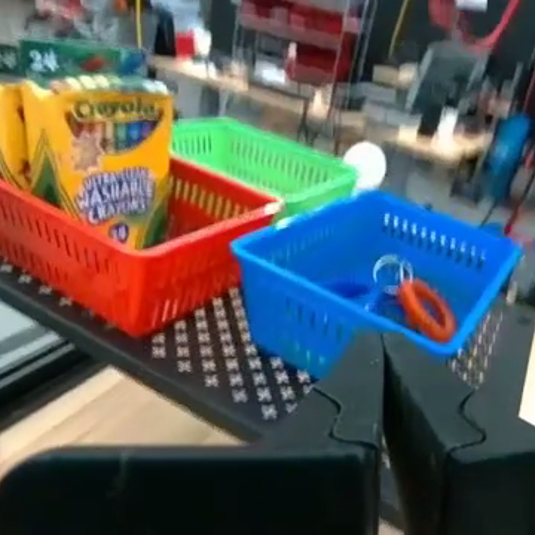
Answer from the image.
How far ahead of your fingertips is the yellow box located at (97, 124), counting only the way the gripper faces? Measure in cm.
16.2

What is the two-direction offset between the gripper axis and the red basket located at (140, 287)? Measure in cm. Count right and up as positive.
[-9.8, -2.4]

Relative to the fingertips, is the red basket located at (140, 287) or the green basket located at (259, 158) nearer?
red basket

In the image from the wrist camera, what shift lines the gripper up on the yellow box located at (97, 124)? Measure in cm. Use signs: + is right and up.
[-13.5, 4.3]

